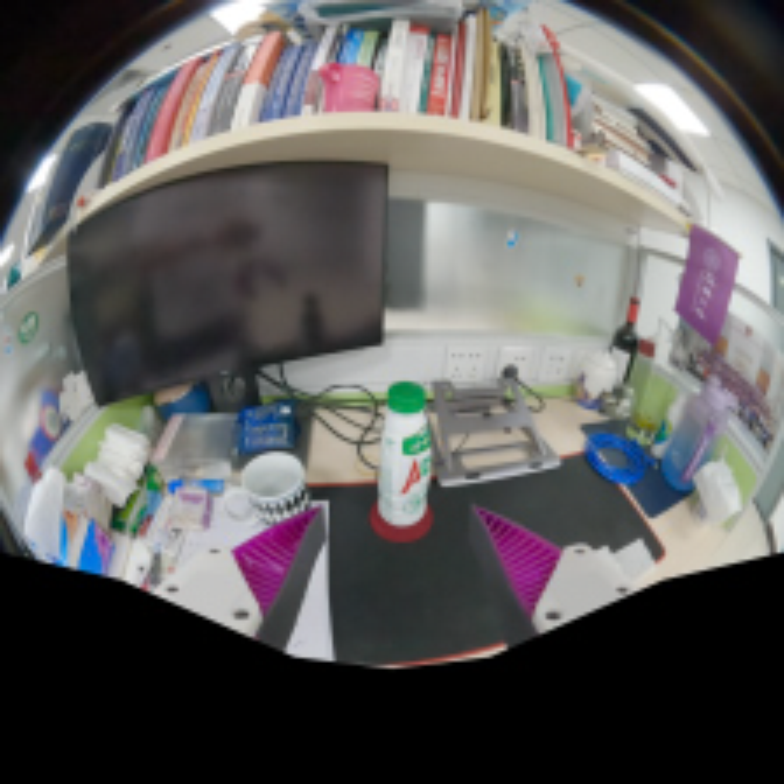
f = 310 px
Suppose a gust pushed the dark monitor leftward in the camera's view. Would that bring it nearer to the white bottle near (407,463) side to side?
No
After a 180-degree roll of the camera about its lens axis, is the dark monitor pictured to the right or left of the white bottle near (407,463)?
Right
Rejecting the object shown higher in the frame, which of the white bottle near (407,463) or the dark monitor would be chosen?
The white bottle
